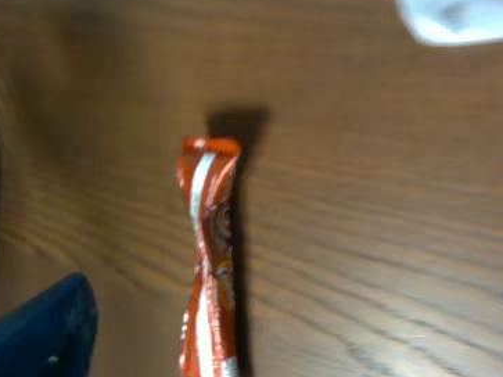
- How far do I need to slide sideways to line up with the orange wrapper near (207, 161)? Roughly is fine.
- Left by 5 cm
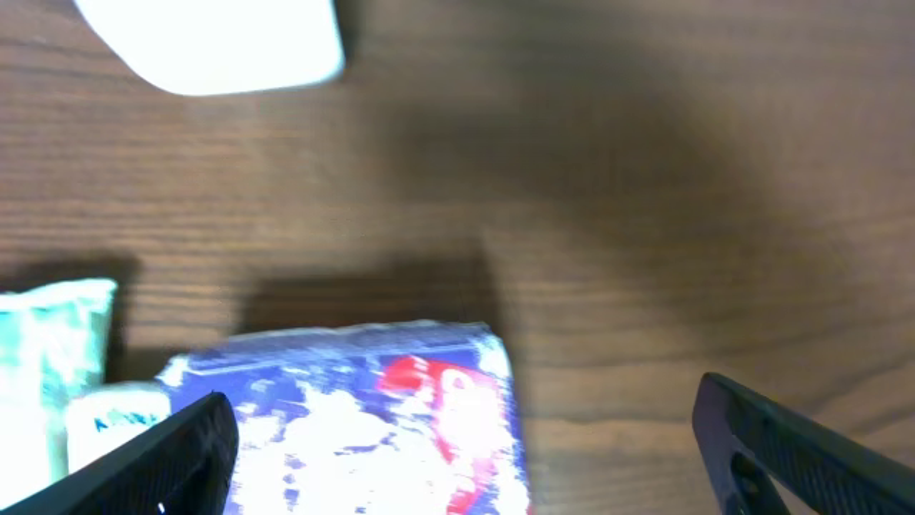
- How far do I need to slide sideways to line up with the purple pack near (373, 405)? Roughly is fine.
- Left by 3 cm
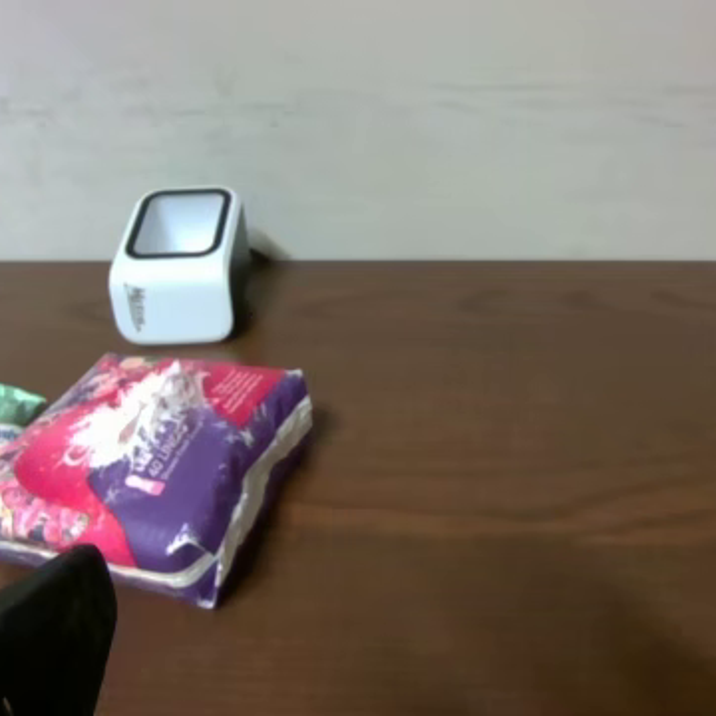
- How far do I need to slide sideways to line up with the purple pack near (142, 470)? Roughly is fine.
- Left by 12 cm
